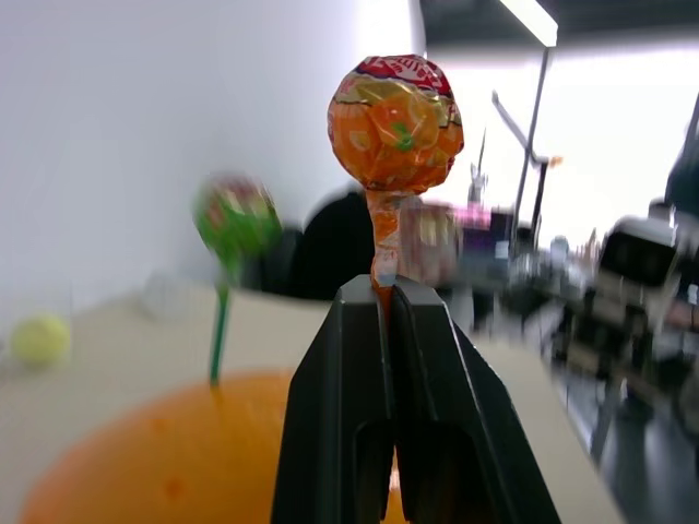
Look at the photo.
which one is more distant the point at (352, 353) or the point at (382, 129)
The point at (382, 129), I'd say.

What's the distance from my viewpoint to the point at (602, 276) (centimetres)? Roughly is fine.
I'd say 28cm.

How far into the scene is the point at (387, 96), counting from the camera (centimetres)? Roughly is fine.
Maybe 9cm.

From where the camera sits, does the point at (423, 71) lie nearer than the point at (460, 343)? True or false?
false

